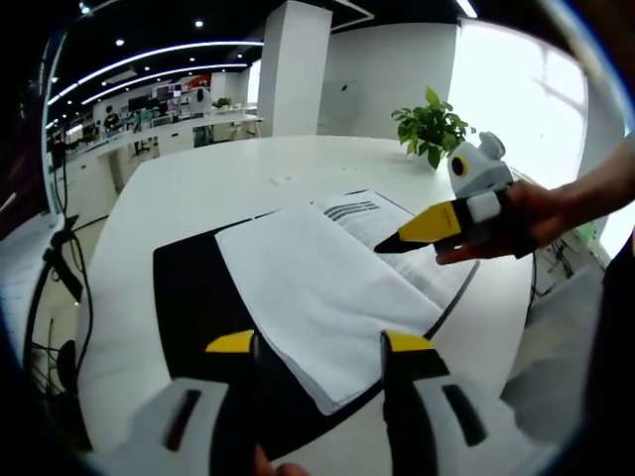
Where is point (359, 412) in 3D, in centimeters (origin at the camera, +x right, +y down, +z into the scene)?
(3.5, 15.4, 13.5)

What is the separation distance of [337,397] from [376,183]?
1.716 feet

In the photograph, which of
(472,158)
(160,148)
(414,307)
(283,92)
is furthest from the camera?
(283,92)

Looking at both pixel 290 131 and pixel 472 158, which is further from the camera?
pixel 290 131

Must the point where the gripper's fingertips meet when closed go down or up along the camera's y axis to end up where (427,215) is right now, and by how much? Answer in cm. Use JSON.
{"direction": "up", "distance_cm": 7.7}

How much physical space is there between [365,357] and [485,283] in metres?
0.269

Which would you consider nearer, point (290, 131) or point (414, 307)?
point (414, 307)

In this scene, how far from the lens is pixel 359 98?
2.621 meters

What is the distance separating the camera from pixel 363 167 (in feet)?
2.230

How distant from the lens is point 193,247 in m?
0.278

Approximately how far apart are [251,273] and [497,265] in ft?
1.526

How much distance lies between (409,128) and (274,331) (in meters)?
0.938

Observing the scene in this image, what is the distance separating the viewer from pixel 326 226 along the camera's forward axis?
34.3 centimetres

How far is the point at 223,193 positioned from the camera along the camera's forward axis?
42.3 cm

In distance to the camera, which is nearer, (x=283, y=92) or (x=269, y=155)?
(x=269, y=155)

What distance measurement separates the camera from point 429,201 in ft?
1.685

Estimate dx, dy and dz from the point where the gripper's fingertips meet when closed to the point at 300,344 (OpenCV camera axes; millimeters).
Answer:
(-23, 45, 69)

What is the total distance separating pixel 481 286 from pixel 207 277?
0.422 meters

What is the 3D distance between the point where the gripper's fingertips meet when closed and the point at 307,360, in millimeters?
81

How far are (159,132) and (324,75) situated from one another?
9.403 feet

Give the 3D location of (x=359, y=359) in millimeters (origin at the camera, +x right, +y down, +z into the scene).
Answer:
(38, 117, 175)

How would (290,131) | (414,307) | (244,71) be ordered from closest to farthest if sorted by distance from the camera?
1. (414,307)
2. (290,131)
3. (244,71)

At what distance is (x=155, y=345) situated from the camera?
14.9 cm

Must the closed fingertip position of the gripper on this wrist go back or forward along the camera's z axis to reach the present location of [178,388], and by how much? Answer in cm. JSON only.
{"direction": "back", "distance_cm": 7.2}

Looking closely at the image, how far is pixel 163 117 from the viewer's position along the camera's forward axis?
246.0cm

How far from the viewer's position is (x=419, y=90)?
1.930 meters

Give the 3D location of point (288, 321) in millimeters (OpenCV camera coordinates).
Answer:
(-33, 87, 205)
